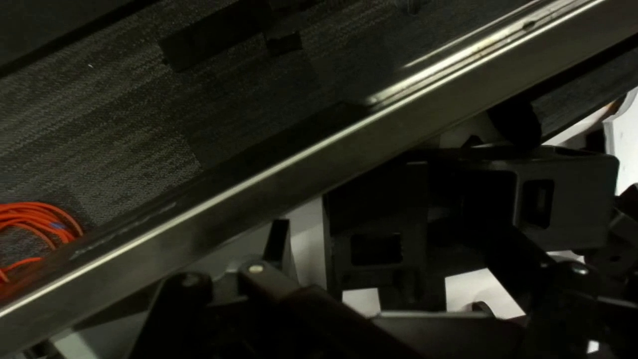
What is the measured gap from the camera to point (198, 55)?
815 millimetres

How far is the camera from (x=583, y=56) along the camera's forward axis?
0.127 meters

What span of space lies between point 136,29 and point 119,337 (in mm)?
810

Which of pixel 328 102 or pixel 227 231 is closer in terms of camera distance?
pixel 227 231

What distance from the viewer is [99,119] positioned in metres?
0.839

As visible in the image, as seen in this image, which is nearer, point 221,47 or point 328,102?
point 221,47

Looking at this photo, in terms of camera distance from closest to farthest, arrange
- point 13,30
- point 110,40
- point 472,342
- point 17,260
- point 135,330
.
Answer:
point 472,342 < point 13,30 < point 135,330 < point 110,40 < point 17,260

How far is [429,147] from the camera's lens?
0.203 meters

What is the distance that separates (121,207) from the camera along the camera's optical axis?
0.896m

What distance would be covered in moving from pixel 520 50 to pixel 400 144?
5.0 cm

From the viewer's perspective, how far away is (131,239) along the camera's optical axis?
0.410 ft

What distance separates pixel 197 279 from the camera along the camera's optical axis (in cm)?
10.6

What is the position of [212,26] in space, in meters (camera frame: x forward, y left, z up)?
(0.803, 0.238, 0.342)

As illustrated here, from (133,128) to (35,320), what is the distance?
2.691 feet

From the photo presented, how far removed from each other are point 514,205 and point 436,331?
0.321ft

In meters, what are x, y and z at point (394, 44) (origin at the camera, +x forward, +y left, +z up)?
(0.873, -0.176, 0.328)

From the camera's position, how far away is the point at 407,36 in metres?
0.873

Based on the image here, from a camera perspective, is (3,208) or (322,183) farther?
(3,208)

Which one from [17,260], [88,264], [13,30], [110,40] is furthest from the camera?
[17,260]

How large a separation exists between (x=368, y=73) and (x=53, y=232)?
837 mm

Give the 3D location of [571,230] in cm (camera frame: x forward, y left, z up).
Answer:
(17.2, -11.8, -2.3)

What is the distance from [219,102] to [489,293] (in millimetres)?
761

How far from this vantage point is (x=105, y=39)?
0.798 metres
